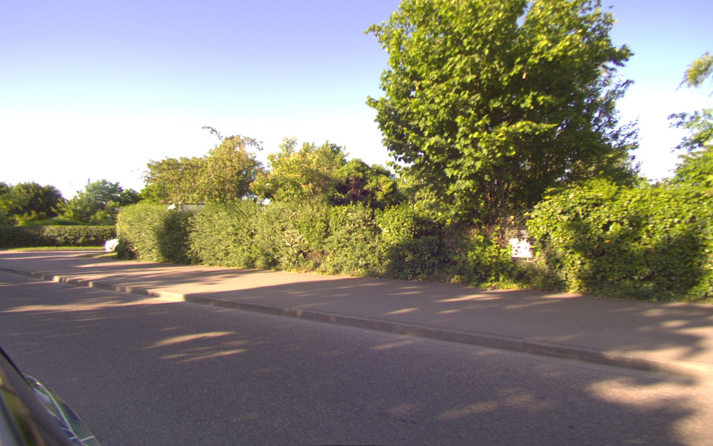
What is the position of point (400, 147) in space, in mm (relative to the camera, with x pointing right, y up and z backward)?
(1110, 1604, -8241)

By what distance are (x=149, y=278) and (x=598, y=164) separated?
11.7m

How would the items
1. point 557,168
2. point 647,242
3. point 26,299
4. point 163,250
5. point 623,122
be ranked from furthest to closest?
point 163,250 → point 623,122 → point 557,168 → point 26,299 → point 647,242

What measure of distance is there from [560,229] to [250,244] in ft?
29.3

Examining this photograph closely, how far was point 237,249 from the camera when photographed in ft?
40.8

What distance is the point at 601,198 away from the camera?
695 cm

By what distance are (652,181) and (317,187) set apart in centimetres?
829

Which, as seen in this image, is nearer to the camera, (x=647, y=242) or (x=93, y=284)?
(x=647, y=242)

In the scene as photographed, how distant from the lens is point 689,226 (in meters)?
6.28

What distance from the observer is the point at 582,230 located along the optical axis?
22.9ft

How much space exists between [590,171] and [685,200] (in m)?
3.08

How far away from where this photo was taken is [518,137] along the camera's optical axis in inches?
277

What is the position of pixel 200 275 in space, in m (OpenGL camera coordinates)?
(-4.04, -1.39, -9.98)

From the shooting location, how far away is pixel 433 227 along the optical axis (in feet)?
31.0

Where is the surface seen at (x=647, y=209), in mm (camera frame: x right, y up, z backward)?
(5289, 216, -6611)

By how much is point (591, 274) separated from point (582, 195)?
1.46 metres

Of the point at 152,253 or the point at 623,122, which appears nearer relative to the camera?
the point at 623,122

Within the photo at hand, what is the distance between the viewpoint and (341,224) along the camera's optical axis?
33.8 ft

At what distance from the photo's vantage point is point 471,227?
8726 millimetres

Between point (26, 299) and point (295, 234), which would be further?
point (295, 234)

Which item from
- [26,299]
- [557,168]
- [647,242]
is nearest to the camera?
[647,242]

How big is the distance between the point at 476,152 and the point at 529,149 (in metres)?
1.68

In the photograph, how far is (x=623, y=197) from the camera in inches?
267
